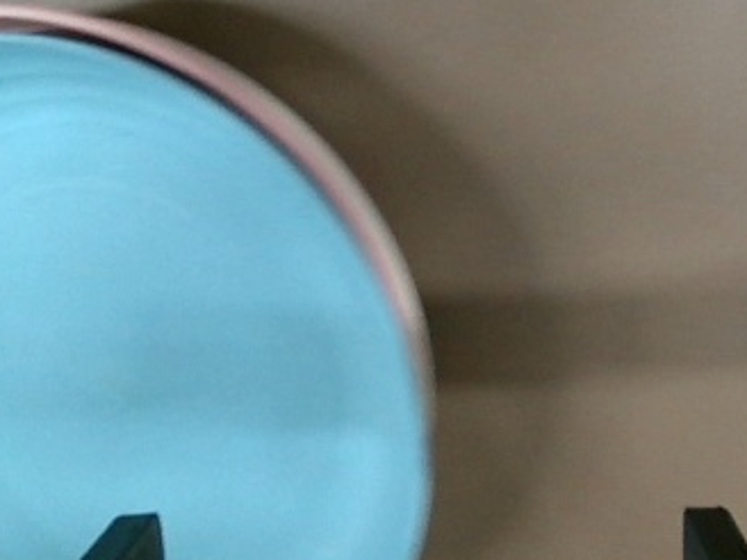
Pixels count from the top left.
**Question:** Is 8 cm more than the distance from the fingertips to the blue plate at x=71, y=381? Return a boolean.
**Answer:** false

